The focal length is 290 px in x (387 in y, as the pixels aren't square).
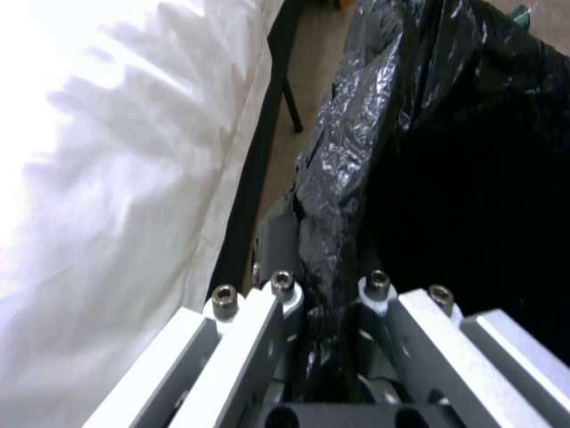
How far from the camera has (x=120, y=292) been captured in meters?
0.23

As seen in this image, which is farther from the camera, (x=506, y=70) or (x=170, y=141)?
(x=170, y=141)

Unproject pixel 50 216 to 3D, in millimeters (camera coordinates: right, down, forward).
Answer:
(-158, 3, 194)

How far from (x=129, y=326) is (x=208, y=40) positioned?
0.26 metres

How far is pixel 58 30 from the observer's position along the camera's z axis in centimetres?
23.5

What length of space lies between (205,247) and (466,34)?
300 mm

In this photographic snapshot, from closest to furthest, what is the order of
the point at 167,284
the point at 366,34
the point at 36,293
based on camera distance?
the point at 366,34 < the point at 36,293 < the point at 167,284

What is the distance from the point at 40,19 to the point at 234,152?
23.1cm

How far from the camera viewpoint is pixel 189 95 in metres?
0.32

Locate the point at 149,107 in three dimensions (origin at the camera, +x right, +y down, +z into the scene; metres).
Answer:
(-0.126, -0.073, 0.272)

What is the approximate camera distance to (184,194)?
302 mm

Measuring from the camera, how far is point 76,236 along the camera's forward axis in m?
0.20

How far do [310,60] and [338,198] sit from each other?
1.22 metres

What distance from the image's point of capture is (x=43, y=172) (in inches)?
7.76

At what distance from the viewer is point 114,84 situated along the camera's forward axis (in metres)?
0.25

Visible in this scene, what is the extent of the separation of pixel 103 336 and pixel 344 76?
0.704ft

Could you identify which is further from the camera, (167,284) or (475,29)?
(167,284)

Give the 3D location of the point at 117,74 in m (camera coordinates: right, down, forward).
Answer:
(-0.144, -0.089, 0.250)

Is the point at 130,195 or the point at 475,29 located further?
the point at 130,195

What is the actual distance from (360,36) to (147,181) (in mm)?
211

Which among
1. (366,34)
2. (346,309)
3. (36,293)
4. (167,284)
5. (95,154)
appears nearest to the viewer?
(346,309)

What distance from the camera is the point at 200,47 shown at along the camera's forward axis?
1.128 ft

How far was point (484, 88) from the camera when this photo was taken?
0.14 meters
